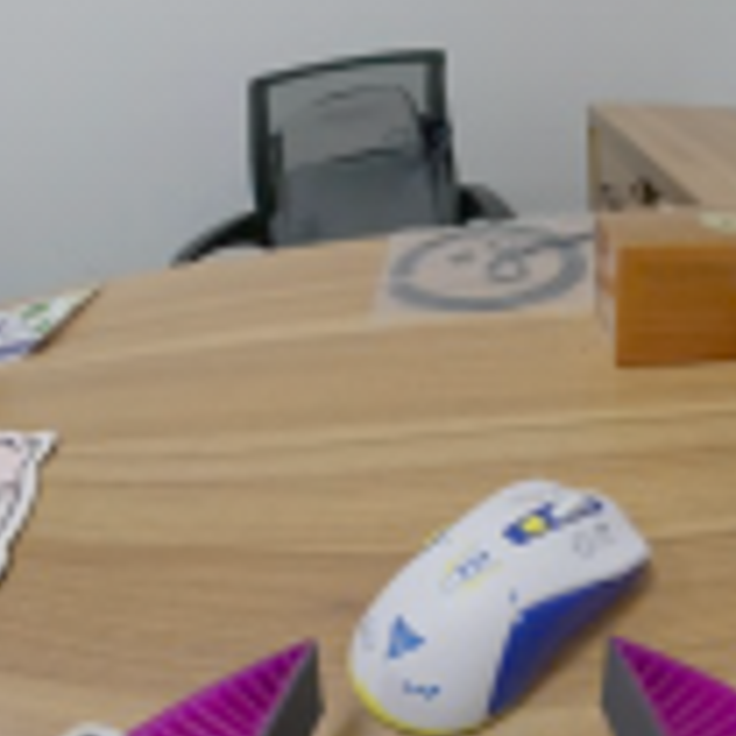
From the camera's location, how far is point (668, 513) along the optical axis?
24.2 centimetres

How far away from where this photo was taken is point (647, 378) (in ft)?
1.070

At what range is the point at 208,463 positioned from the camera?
33.5 cm

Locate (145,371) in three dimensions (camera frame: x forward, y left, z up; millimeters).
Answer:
(445, 168, -1)

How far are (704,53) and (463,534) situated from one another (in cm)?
163.8

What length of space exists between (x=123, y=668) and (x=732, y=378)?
0.347 meters

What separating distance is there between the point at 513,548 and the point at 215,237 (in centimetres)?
110.1

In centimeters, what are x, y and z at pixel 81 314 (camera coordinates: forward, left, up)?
(58.8, 29.6, 5.8)

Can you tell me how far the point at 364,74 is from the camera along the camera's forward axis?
120.3cm

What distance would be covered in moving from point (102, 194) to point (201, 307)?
1.522 m

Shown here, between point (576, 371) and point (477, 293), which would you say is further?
point (477, 293)

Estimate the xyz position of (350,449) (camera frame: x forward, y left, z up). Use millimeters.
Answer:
(322, 10, -42)

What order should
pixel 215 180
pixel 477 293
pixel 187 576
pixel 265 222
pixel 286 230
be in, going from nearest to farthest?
pixel 187 576 → pixel 477 293 → pixel 286 230 → pixel 265 222 → pixel 215 180

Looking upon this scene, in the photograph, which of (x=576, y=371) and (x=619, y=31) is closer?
(x=576, y=371)

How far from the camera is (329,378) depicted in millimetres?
386

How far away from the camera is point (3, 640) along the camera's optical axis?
0.241 m

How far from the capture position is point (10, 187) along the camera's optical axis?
1796mm

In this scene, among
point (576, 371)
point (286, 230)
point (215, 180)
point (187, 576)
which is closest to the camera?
point (187, 576)

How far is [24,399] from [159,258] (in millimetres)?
1511

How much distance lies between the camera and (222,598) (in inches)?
9.85

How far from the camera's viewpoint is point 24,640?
24.1 cm

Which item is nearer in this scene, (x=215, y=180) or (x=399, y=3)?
(x=399, y=3)

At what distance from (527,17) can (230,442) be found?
145.6 centimetres
